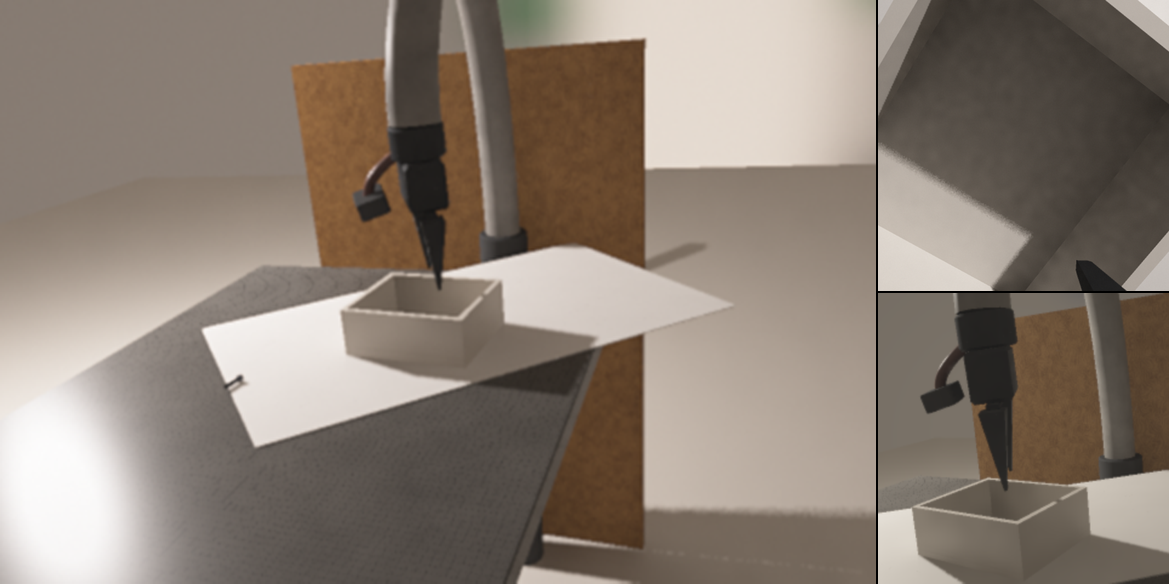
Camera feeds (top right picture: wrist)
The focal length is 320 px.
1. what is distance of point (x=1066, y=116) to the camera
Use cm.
18.8 cm
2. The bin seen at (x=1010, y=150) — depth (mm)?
188 mm
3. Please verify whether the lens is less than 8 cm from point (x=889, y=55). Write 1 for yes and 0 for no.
0
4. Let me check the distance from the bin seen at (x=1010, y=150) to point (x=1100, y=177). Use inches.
2.3 in
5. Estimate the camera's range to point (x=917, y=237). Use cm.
19.4 cm
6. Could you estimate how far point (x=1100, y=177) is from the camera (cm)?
20.0 cm
